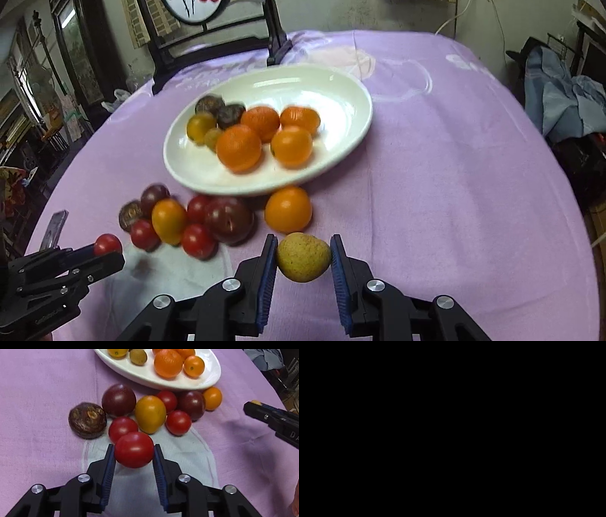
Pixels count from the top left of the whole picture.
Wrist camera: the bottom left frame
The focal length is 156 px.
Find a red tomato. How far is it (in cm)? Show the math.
Position in the image: (134, 450)
Edge pixels: (114, 450), (153, 450)
Size in pixels = 153 - 114 = 39 px
Physical size: about 3.0 cm
Distance from the camera = focal length * physical size / size in pixels = 156 * 3.0 / 39 = 12.0 cm
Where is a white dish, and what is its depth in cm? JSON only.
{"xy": [209, 376], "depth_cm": 25.4}
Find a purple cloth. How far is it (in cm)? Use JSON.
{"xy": [9, 386], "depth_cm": 18.1}
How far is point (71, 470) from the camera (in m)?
0.140
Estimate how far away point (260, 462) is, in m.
0.180
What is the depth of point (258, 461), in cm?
18.2
